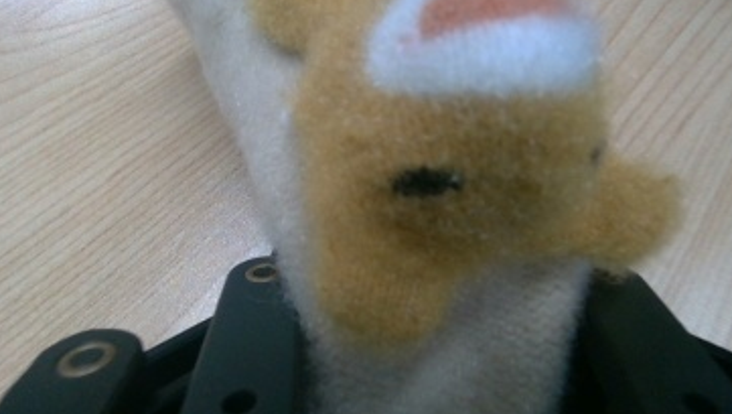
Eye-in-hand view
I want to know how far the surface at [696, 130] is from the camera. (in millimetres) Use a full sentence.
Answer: The range from the camera to the surface at [696, 130] is 144 millimetres.
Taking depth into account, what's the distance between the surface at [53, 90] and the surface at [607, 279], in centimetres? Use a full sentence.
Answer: A straight line from the surface at [53, 90] to the surface at [607, 279] would be 16.0 centimetres long.
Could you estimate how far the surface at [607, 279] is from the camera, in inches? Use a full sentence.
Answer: Relative to the camera, the surface at [607, 279] sits at a depth of 3.0 inches.
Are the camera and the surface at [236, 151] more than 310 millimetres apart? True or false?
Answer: False.
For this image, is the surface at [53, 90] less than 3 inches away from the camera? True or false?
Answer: False.
